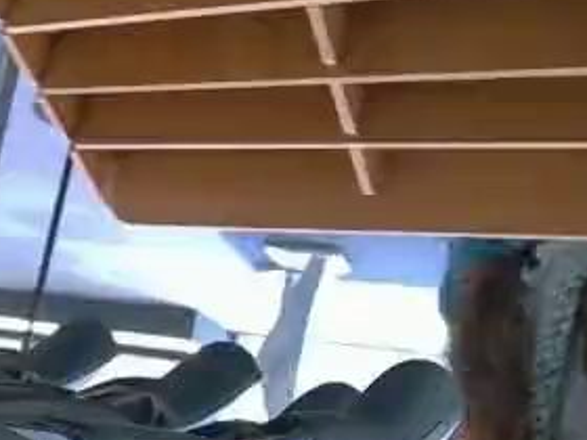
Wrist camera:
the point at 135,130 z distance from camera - 29.9cm
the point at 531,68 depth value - 23.3cm
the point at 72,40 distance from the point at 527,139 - 14.5cm
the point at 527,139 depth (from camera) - 25.3cm
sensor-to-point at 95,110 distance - 30.8cm
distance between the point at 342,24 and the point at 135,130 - 8.4cm
